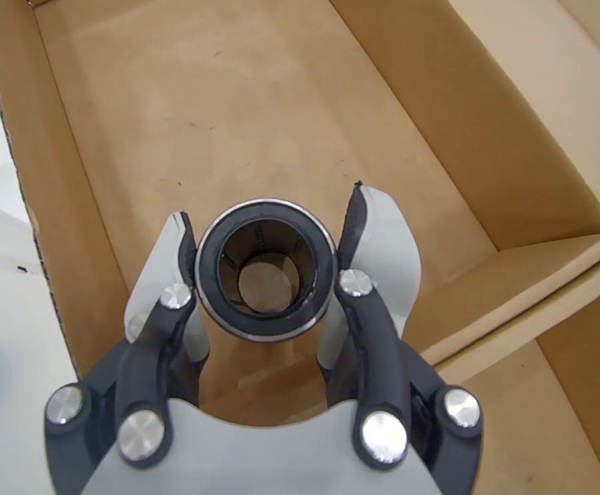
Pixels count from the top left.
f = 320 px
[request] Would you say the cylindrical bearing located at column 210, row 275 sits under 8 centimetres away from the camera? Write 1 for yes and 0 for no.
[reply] 0
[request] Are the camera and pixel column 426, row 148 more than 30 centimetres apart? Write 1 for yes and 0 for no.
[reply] 0
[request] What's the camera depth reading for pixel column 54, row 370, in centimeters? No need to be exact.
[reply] 17 centimetres.
